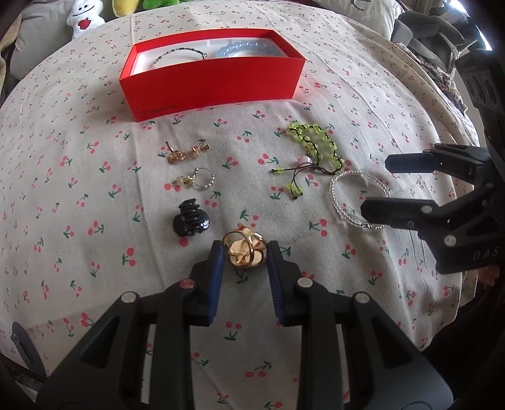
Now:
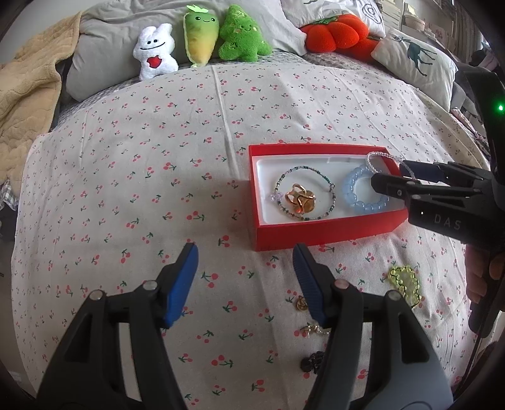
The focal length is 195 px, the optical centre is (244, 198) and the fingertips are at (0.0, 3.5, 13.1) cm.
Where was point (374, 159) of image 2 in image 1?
[261, 40]
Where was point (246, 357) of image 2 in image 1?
[114, 218]
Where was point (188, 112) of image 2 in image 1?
[104, 50]
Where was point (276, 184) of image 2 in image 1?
[152, 63]
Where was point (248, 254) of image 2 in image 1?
[128, 123]
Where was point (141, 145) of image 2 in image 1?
[65, 83]
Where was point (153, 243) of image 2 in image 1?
[60, 138]
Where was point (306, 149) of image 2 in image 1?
[186, 37]
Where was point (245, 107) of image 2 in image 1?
[153, 35]
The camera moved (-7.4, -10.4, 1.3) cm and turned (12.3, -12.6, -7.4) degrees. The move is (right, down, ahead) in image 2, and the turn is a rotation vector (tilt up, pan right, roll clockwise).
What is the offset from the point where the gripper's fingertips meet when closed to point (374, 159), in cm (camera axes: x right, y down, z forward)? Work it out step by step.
Match in image 1: (261, 40)
Lens distortion: too large to triangulate
Estimated depth ≈ 19.9 cm
Right of the camera ≈ 16.1 cm
Down from the camera ≈ -4.8 cm
Offset = (right, down, depth) - fingertips = (16.1, -4.8, 19.9) - (0.0, 3.5, 13.1) = (16.1, -8.3, 6.8) cm
Would the fingertips close on that exact spot? no
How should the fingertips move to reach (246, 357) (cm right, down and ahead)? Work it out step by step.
Match in image 1: (114, 218)
Lens distortion: too large to triangulate
Estimated depth ≈ 12.5 cm
Right of the camera ≈ 0.2 cm
Down from the camera ≈ 13.6 cm
Offset = (right, down, depth) - fingertips = (0.2, 13.6, 12.5) - (0.0, 3.5, 13.1) = (0.2, 10.1, -0.6) cm
Would the fingertips close on that exact spot? no
